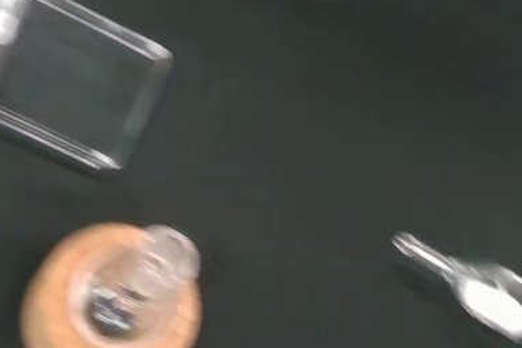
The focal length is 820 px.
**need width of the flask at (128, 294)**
Approximately 0.042 metres.

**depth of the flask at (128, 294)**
It's about 0.380 metres away.

